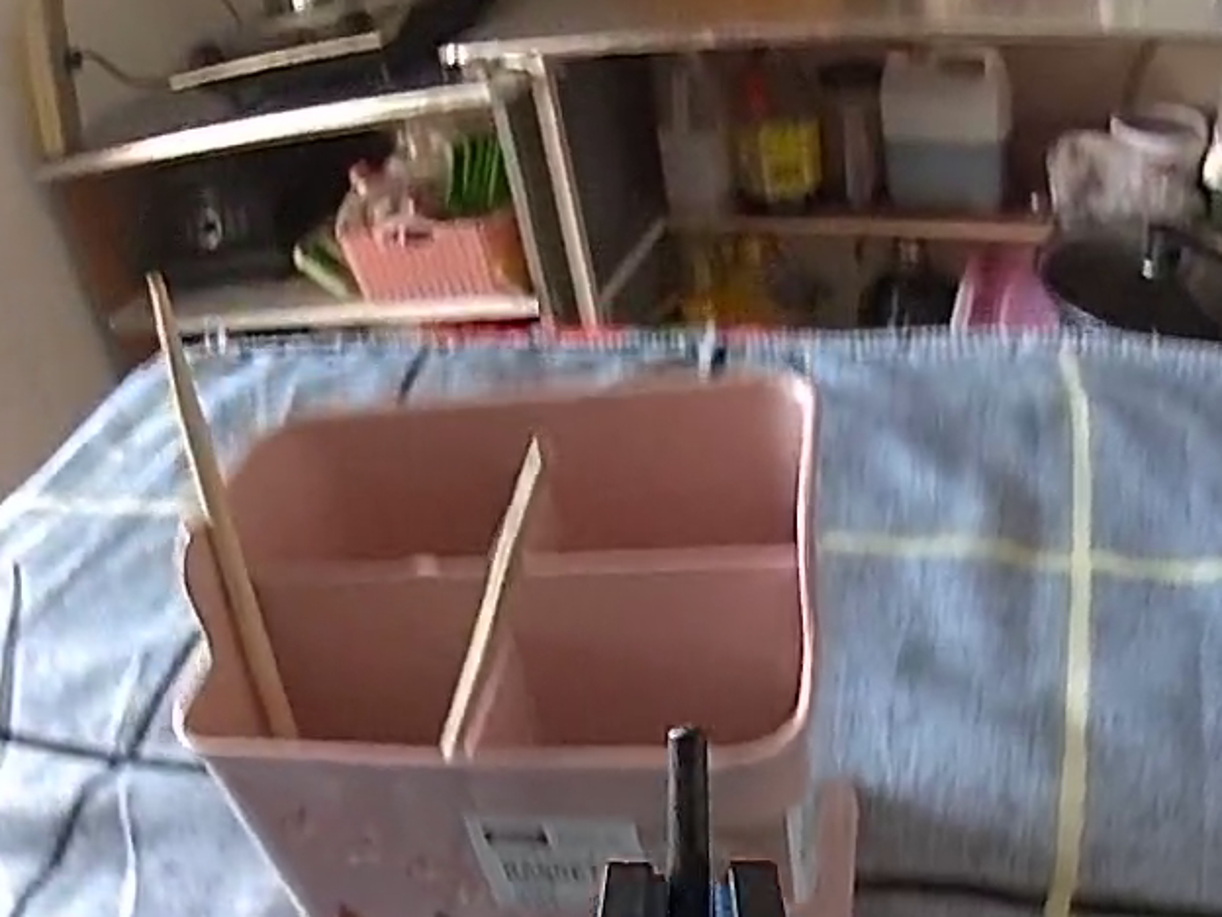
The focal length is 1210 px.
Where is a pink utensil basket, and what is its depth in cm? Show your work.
Position in the image: (657, 604)
Opposite edges: (184, 739), (814, 678)
Apparent span = √((814 − 184)² + (739 − 678)²) = 633 px
True span ≈ 15.0 cm
Depth = focal length × true span / apparent span = 1210 × 15.0 / 633 = 28.7 cm
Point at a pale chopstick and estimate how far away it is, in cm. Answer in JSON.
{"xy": [514, 526], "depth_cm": 28.5}
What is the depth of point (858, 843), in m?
0.344
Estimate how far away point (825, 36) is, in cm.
109.0
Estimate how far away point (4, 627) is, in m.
0.497
